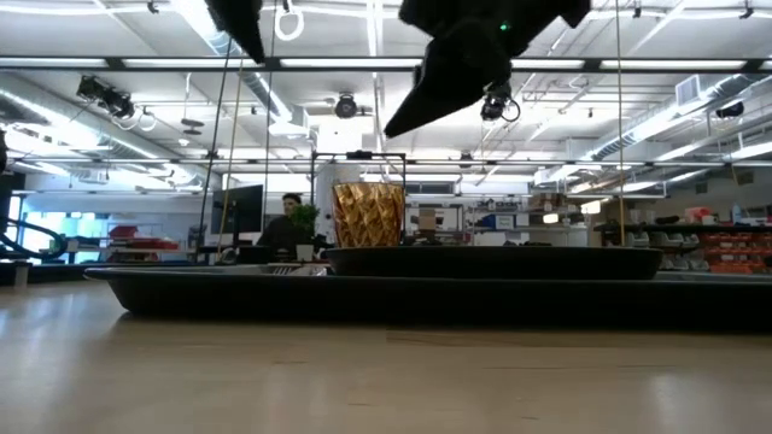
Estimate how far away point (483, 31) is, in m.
0.280
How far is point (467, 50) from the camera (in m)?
0.286
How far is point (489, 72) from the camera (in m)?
0.285
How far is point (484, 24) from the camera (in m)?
0.280
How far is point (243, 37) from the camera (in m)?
0.405
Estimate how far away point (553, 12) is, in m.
0.355
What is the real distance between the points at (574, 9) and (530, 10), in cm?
5.3
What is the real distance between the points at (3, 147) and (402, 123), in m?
0.406
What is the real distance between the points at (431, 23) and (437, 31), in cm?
1.4
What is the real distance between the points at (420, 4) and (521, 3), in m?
0.088
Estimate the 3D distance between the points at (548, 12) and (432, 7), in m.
0.105
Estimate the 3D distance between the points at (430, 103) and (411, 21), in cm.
9.6
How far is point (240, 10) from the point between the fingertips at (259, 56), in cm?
4.5
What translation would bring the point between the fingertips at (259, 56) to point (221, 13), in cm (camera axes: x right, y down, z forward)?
-2.9, -3.0, -2.8
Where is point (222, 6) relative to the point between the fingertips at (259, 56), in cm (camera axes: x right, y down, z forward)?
-2.8, -3.7, -3.0
